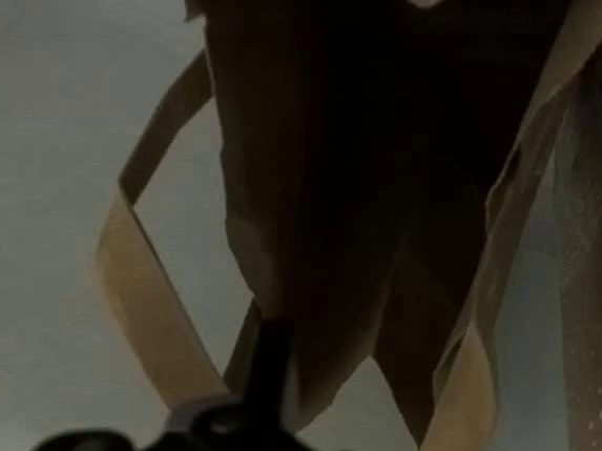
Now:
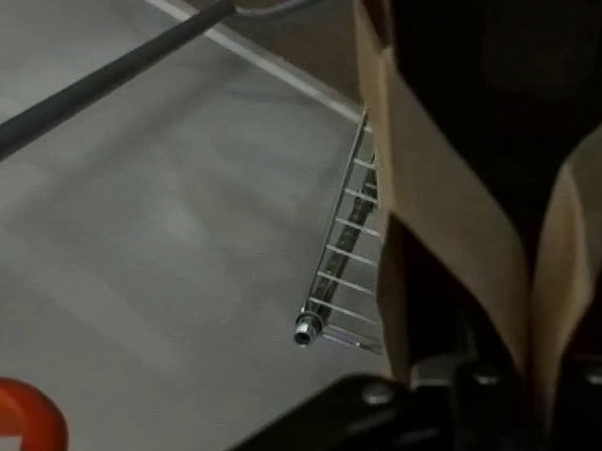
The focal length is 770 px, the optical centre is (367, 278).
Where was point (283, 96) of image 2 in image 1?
out of view
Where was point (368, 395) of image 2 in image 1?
on the gripper
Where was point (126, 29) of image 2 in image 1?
out of view
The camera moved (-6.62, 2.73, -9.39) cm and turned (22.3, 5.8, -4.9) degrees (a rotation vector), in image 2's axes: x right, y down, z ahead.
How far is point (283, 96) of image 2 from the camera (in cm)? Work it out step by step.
In image 1: out of view, so can't triangulate
Depth ≈ 139.7 cm
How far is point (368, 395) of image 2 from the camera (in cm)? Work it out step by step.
In image 1: it moves with the camera, so can't triangulate
Depth ≈ 12.1 cm
